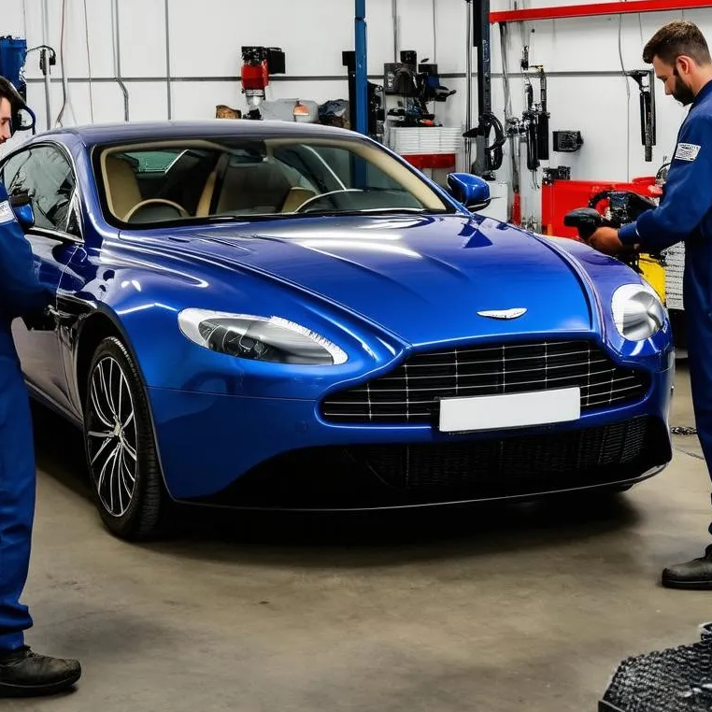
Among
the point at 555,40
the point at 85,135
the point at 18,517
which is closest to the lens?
the point at 18,517

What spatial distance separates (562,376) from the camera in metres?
4.42

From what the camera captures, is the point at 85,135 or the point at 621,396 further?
the point at 85,135

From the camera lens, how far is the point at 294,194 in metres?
5.54

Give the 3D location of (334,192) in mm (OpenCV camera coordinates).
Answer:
(-80, -625, 5591)

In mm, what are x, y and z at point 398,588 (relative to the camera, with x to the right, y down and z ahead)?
(123, 672, 4229)

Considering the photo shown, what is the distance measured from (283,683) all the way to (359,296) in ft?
4.40

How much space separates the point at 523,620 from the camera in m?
3.91

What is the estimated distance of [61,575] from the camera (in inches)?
175

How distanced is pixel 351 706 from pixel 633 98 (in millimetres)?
9955

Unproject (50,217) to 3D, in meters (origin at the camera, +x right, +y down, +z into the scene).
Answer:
(-1.17, -0.53, 5.65)

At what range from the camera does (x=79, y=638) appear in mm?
3885

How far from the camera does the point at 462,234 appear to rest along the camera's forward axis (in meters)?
5.11

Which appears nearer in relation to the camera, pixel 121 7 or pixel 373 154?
pixel 373 154

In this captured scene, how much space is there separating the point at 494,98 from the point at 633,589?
1096 centimetres

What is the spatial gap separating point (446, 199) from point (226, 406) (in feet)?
5.83

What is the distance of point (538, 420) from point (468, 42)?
10.7 m

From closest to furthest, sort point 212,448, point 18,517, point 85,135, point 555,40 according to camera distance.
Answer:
point 18,517
point 212,448
point 85,135
point 555,40

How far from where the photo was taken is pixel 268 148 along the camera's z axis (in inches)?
223

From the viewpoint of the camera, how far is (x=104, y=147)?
5.54m

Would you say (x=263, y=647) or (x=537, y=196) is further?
(x=537, y=196)

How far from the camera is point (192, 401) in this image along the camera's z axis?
4.35m

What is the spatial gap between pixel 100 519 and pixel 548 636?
6.13 ft
